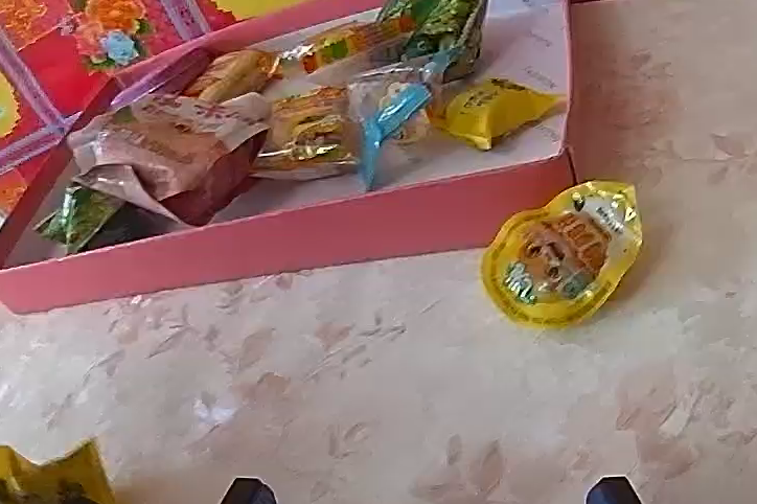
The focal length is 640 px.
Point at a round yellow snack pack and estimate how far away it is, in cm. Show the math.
Position in the image: (557, 260)
Opposite edges: (489, 295), (640, 224)
Span in pixels = √((640 - 489)² + (295 - 224)²) = 167 px
Physical span ≈ 4.6 cm
Depth = focal length · physical span / span in pixels = 640 · 4.6 / 167 = 17.6 cm
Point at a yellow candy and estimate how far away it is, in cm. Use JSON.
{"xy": [28, 487], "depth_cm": 16.4}
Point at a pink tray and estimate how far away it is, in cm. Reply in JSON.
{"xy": [453, 199], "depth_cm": 18.6}
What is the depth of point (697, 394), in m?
0.15
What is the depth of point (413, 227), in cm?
19.9
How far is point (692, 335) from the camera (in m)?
0.16
